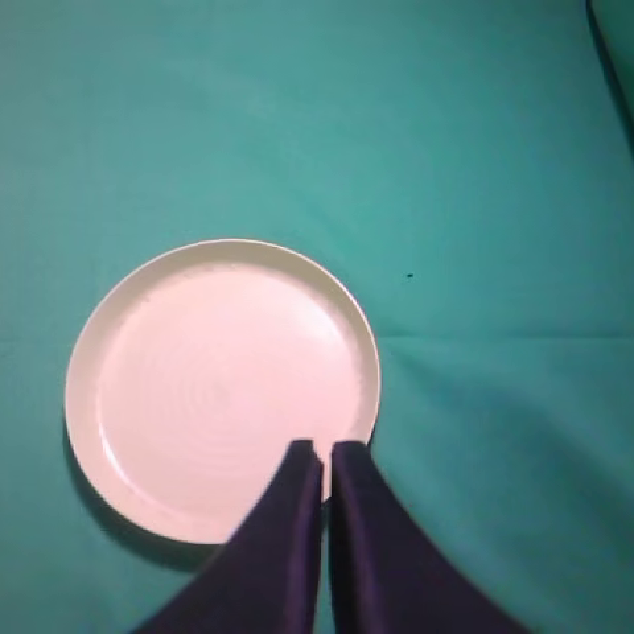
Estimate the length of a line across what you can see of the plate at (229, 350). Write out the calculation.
True span ≈ 18.9 cm
Edges: (74, 450), (368, 321)
Span in pixels = sqrt((368 - 74)^2 + (450 - 321)^2) = 321 px
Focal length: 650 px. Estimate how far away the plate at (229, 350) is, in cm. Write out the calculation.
Depth = focal length * true span / span in pixels = 650 * 18.9 / 321 = 38.3 cm
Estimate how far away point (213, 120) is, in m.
0.499
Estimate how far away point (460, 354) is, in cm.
41.8
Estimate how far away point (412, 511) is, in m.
0.380
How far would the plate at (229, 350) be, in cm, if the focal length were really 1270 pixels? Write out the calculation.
Depth = focal length * true span / span in pixels = 1270 * 18.9 / 321 = 74.8 cm
